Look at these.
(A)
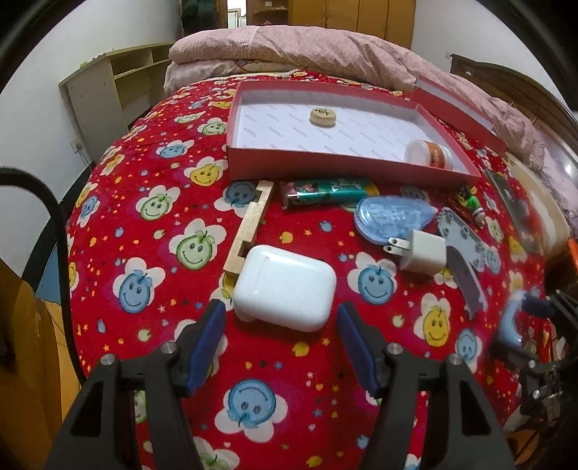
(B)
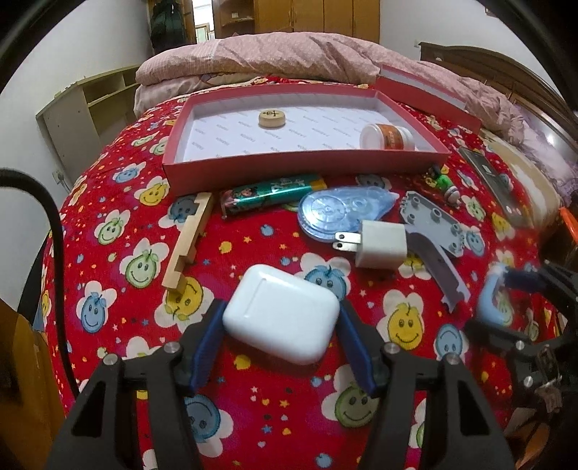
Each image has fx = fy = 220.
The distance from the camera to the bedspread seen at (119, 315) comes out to 11 centimetres.
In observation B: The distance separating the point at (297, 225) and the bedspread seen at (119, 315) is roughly 14 centimetres.
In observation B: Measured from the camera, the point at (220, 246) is 15 centimetres away.
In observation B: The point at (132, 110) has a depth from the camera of 141 centimetres.
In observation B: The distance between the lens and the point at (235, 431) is 8 centimetres.
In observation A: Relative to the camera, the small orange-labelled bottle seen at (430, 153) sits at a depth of 16 centimetres.
